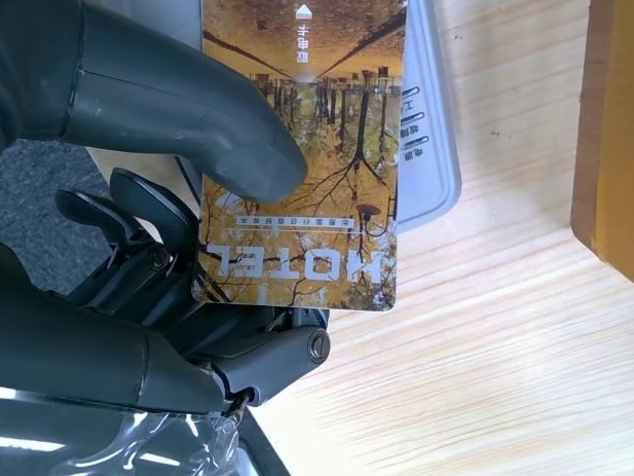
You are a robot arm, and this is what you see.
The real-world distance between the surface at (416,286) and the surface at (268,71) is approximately 13.7 centimetres.
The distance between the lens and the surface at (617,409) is 27.4 centimetres.
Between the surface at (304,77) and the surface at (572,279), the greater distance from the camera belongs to the surface at (572,279).
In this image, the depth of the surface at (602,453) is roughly 29.1 centimetres.
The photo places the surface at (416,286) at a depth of 22.6 centimetres.
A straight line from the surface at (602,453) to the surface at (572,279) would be 14.0 centimetres long.
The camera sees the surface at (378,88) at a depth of 13.0 centimetres.
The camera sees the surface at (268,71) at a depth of 13.0 centimetres.
